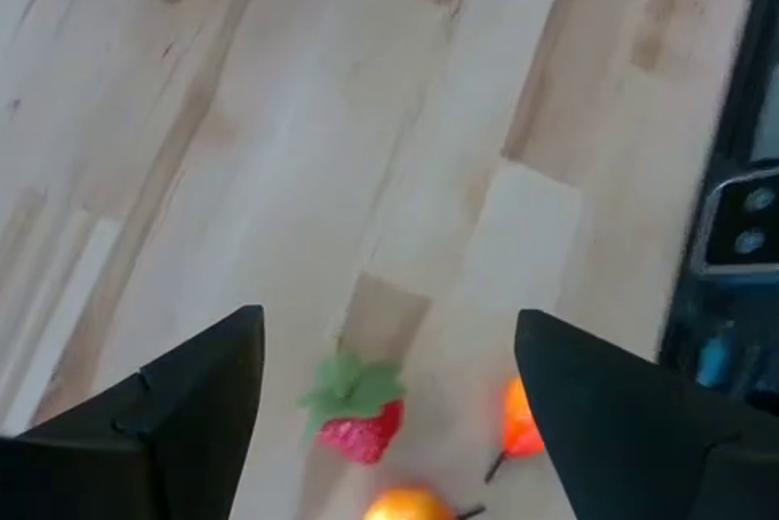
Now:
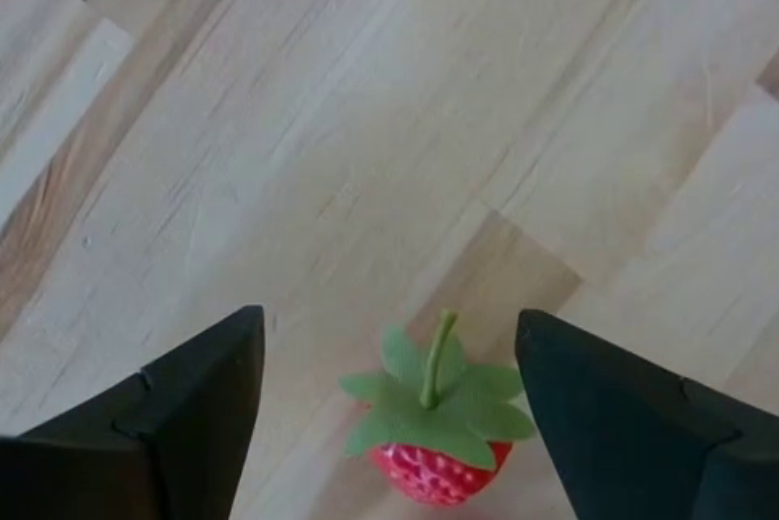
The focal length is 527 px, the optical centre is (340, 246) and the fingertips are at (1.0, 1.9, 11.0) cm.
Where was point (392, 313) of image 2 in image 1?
[317, 351]
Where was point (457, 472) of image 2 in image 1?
[367, 427]
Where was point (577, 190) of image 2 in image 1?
[411, 245]
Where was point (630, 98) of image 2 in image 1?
[429, 181]
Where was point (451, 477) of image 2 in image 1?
[365, 432]
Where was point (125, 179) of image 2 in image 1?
[129, 313]
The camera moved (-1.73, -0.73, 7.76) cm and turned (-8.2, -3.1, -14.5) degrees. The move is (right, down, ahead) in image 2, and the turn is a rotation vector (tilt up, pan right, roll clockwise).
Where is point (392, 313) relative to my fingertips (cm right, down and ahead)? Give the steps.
In image 1: (317, 351)
Lens distortion: small
With the camera's turn undone = (317, 351) rotated by (8.2, 3.1, 14.5) degrees = (330, 270)
Disparity in x = 330 − 392 = -62 px
Pixels from centre = 330 − 340 = -10 px
Depth = (focal length × move right − pixels from centre × move ahead) / disparity = (527 × (-1.73) − (-10) × 7.76) / (-62) = (-911.71 − (-77.6)) / (-62) = -834.11 / (-62) = 13.5 cm
Right of the camera = (x − centre x) × depth / focal length = (392 − 340) × 13.5 / 527 = 1.3 cm
Down from the camera = (y − centre y) × depth / focal length = (313 − 246) × 13.5 / 527 = 1.7 cm
Offset = (right, down, depth) − fingertips = (1.3, 1.7, 13.5) − (1.0, 1.9, 11.0) = (0.3, -0.2, 2.5) cm
Would the fingertips close on that exact spot? no
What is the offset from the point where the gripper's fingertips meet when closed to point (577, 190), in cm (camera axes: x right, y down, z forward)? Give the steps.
In image 1: (411, 245)
Lens distortion: small
With the camera's turn undone = (411, 245) rotated by (8.2, 3.1, 14.5) degrees = (448, 191)
Disparity in x = 448 − 577 = -129 px
Pixels from centre = 448 − 340 = 108 px
Depth = (focal length × move right − pixels from centre × move ahead) / disparity = (527 × (-1.73) − 108 × 7.76) / (-129) = (-911.71 − 838.08) / (-129) = -1749.79 / (-129) = 13.6 cm
Right of the camera = (x − centre x) × depth / focal length = (577 − 340) × 13.6 / 527 = 6.1 cm
Down from the camera = (y − centre y) × depth / focal length = (190 − 246) × 13.6 / 527 = -1.4 cm
Offset = (right, down, depth) − fingertips = (6.1, -1.4, 13.6) − (1.0, 1.9, 11.0) = (5.1, -3.3, 2.6) cm
Would the fingertips close on that exact spot? no
